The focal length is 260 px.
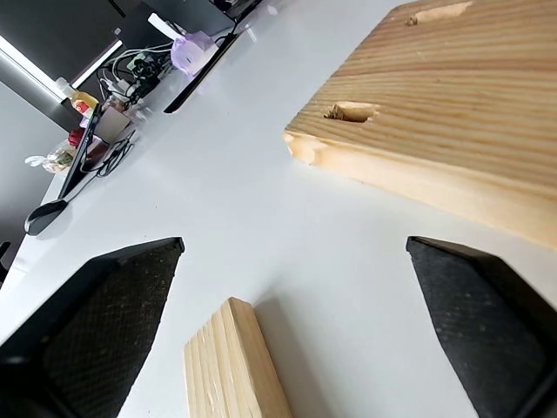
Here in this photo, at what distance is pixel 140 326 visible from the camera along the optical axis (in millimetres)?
71

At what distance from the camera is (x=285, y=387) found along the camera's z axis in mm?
116

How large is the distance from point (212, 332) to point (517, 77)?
0.18 metres

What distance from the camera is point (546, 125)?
3.68 inches

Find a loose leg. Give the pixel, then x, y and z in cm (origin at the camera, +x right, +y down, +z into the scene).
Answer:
(240, 366), at (-1.9, 5.8, 11.0)

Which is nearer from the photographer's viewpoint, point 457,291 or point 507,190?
point 457,291

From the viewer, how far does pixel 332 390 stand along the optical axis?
0.10 m

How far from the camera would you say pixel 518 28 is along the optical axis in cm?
12.6

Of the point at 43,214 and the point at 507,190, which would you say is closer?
the point at 507,190

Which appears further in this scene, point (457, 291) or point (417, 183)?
point (417, 183)

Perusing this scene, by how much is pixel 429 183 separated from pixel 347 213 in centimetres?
4.8

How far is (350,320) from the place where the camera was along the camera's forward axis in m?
0.12

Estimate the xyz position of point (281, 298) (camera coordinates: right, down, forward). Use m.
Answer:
(-0.003, 0.040, 0.145)

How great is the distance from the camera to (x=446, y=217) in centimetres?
12.4

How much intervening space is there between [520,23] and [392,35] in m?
0.09

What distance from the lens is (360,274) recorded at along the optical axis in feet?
0.42

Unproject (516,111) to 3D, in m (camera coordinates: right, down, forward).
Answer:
(0.090, -0.045, 0.103)
